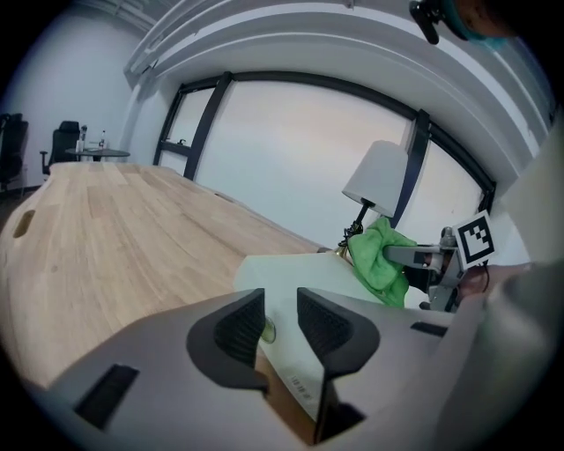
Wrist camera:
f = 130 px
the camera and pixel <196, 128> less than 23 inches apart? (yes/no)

No.

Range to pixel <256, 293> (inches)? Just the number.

3.9

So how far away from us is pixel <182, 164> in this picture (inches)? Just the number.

45.9

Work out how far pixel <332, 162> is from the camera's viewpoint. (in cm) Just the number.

77.1

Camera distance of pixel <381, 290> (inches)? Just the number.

7.7

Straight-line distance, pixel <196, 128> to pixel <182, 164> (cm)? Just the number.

41.2

